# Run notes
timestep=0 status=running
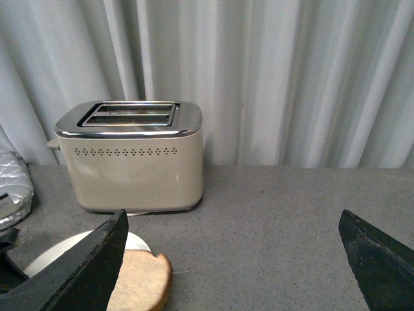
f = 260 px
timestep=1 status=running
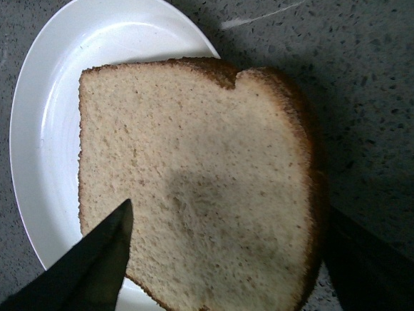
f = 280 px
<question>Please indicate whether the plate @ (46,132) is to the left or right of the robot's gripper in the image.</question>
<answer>left</answer>
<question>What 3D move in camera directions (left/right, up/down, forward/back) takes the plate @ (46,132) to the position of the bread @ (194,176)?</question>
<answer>right: 11 cm; down: 2 cm; back: 10 cm</answer>
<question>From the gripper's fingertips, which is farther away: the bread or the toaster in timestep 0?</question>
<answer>the toaster</answer>
